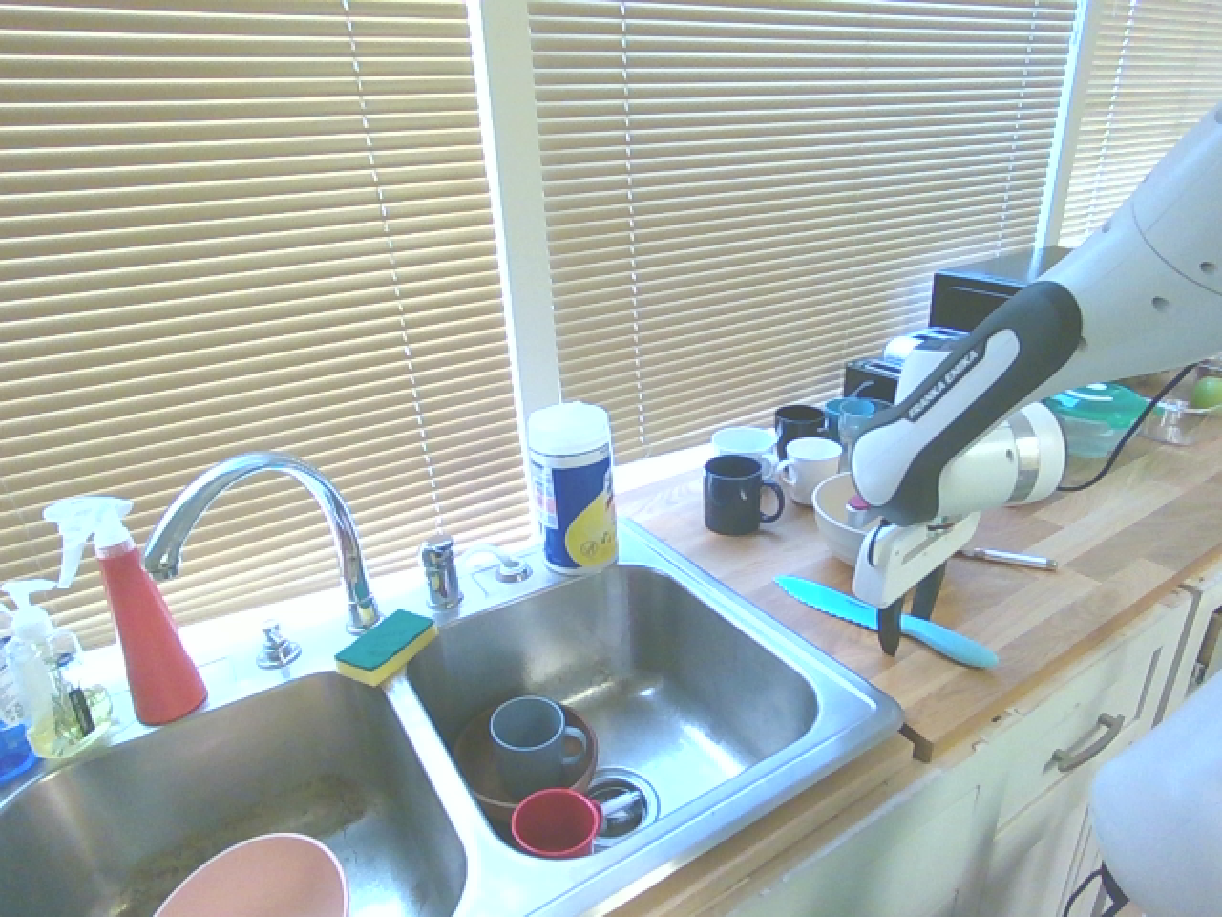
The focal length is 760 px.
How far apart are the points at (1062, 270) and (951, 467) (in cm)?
16.7
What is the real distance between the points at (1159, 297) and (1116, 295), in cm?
2.3
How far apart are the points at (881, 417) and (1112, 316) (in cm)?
20.1
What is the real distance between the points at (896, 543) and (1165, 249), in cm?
36.8
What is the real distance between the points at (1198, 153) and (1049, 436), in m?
0.270
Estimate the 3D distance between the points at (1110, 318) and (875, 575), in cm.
34.8
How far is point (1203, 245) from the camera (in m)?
0.415
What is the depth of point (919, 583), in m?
0.869
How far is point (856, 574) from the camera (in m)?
0.763
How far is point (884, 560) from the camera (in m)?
0.737
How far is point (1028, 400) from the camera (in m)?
0.521
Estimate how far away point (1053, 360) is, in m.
0.489
